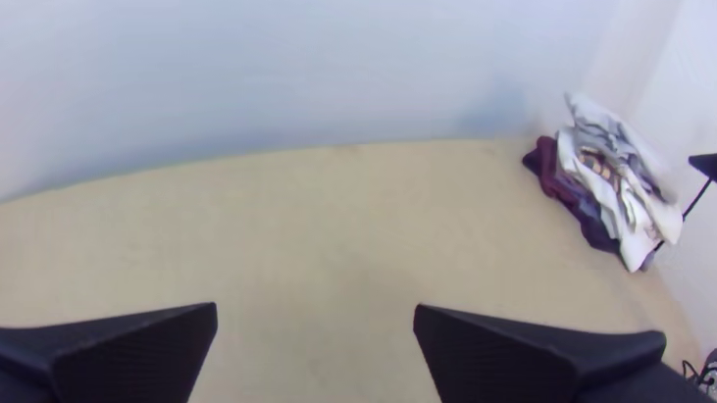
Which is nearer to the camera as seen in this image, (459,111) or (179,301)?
(179,301)

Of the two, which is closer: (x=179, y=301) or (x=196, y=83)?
(x=179, y=301)

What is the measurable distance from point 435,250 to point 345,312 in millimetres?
152

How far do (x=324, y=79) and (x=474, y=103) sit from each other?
368 mm

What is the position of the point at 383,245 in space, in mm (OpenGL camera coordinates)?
(30, -52, -403)

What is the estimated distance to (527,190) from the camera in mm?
585

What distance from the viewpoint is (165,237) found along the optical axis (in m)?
0.331

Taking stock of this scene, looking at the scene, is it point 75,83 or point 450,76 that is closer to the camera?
point 75,83

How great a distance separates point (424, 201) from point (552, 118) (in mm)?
725

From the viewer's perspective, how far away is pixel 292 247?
0.367 metres

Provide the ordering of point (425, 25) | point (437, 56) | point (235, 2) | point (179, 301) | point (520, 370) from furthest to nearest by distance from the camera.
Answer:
point (437, 56)
point (425, 25)
point (235, 2)
point (179, 301)
point (520, 370)

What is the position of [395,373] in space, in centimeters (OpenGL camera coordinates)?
(3.9, -16.1, -29.1)

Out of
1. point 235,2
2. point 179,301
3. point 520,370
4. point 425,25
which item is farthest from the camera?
point 425,25

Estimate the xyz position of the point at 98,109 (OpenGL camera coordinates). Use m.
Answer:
(-0.327, 0.128, -0.329)

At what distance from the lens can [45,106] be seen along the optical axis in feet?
0.908

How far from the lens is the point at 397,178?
504mm

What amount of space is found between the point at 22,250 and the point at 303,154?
0.419 meters

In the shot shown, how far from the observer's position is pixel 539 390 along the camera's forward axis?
5.2 centimetres

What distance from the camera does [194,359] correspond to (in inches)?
3.18

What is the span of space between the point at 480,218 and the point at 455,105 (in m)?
0.288

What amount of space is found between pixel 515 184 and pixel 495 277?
24.5 cm

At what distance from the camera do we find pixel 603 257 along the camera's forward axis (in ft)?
1.684

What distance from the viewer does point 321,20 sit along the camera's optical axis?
1.365 ft
